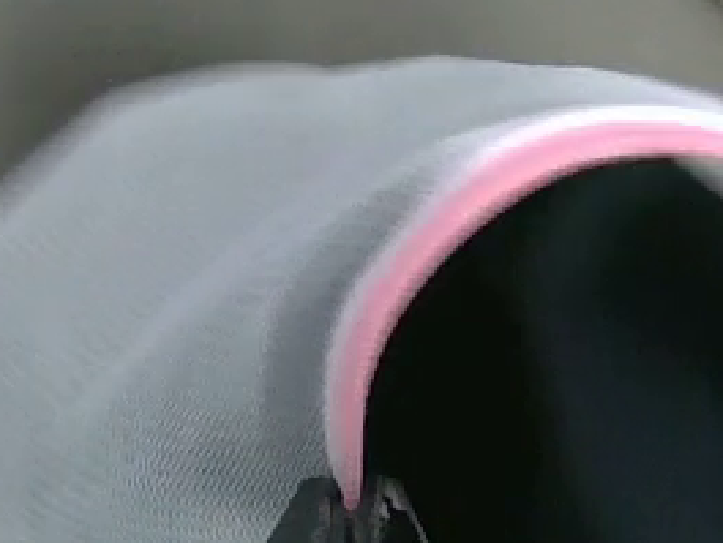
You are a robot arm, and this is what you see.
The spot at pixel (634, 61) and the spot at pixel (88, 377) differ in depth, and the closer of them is the spot at pixel (88, 377).
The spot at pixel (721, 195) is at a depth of eighteen centimetres.
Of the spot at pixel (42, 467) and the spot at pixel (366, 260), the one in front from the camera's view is the spot at pixel (366, 260).
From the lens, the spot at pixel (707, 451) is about sixteen centimetres away.
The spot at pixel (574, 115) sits thirteen centimetres from the camera.
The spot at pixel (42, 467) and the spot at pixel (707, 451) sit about eleven centimetres from each other.
